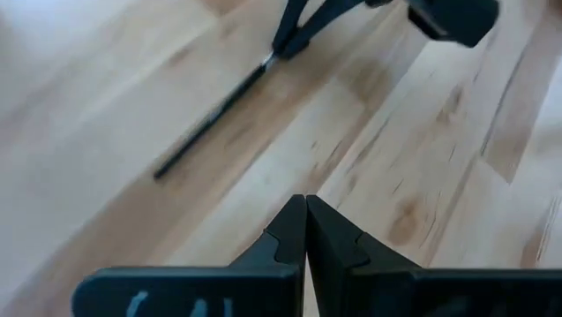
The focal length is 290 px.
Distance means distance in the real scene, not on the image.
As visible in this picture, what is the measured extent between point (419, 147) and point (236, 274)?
225 millimetres

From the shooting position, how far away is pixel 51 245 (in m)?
0.14

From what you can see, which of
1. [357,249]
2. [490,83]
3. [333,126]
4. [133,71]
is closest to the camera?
[357,249]

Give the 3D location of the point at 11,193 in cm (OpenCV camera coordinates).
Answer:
(-13.5, 1.8, 14.3)

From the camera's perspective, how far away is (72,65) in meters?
0.17

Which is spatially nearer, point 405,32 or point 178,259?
point 178,259

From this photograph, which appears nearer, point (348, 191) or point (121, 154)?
point (121, 154)

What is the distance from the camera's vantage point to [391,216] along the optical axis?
0.661ft

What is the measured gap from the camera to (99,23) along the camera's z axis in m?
0.18

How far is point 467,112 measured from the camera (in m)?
0.25

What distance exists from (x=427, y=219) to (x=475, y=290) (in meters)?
0.20

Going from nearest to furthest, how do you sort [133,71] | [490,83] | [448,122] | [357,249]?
[357,249]
[133,71]
[448,122]
[490,83]

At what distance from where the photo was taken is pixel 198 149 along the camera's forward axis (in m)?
0.18

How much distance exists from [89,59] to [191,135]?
7.6 cm

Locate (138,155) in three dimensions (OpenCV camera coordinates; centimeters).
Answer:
(-8.2, -0.1, 16.5)

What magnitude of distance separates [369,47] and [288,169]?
131 millimetres

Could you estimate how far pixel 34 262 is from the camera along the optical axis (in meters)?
0.14

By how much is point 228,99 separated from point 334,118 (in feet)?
0.26

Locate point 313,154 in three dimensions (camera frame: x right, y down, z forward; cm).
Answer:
(2.2, -0.3, 19.7)

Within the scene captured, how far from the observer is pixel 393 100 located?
231 millimetres

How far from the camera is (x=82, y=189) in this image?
15.2 centimetres

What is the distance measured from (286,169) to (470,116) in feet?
0.60

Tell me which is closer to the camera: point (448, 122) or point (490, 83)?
point (448, 122)
